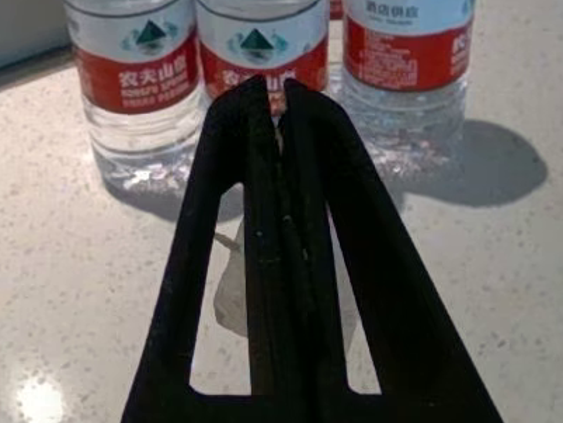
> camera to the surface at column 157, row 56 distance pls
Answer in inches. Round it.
17 in
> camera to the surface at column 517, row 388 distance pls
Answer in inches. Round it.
16 in
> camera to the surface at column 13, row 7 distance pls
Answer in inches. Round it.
68 in
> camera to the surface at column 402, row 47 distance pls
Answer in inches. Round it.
17 in
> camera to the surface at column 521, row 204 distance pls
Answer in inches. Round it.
18 in
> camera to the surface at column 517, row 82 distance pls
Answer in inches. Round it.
21 in
